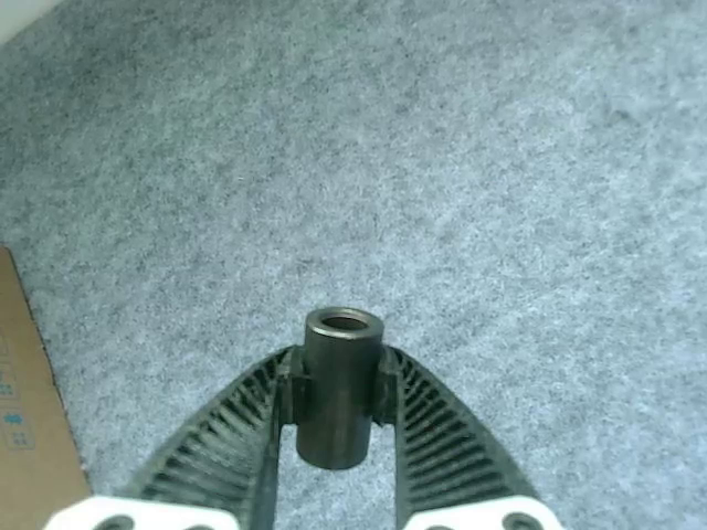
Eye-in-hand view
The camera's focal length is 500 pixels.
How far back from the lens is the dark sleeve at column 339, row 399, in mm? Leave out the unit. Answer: 113
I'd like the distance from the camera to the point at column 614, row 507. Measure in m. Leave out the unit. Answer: 0.158
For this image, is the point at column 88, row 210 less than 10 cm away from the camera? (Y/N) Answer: N.
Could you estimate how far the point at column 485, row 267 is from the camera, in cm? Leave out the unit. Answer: 19.0
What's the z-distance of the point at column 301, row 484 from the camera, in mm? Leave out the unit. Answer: 187
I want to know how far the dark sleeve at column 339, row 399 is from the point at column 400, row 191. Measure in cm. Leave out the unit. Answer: 11.6
